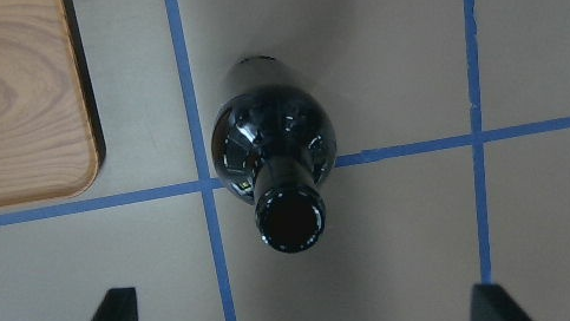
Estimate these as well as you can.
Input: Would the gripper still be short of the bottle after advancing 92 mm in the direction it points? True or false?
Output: True.
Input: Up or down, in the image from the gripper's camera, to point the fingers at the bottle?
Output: Up.
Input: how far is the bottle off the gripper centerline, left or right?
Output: Left: 5 mm.
